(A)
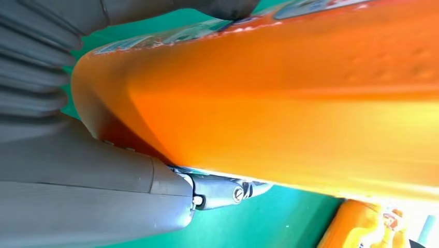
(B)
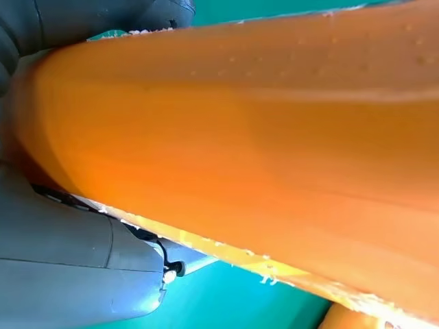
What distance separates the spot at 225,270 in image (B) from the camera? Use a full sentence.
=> Relative to the camera, the spot at 225,270 in image (B) sits at a depth of 11.2 inches.
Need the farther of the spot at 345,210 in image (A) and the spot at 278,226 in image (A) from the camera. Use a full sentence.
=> Of the spot at 345,210 in image (A) and the spot at 278,226 in image (A), the more distant from the viewpoint is the spot at 345,210 in image (A).
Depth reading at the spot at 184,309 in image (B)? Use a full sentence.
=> The picture puts the spot at 184,309 in image (B) at a depth of 10.3 inches.
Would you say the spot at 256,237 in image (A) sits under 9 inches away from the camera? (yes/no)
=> no
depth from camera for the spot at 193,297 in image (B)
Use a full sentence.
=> The camera is separated from the spot at 193,297 in image (B) by 10.4 inches.
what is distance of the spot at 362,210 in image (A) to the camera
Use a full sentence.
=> Looking through the camera, the spot at 362,210 in image (A) is about 14.8 inches away.
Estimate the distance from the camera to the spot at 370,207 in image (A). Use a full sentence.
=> Measured from the camera, the spot at 370,207 in image (A) is 14.9 inches away.
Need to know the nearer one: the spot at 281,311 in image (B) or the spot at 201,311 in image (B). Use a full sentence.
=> Between the spot at 281,311 in image (B) and the spot at 201,311 in image (B), the one that comes first in depth is the spot at 201,311 in image (B).
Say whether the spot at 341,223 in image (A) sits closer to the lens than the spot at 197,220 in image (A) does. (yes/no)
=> no
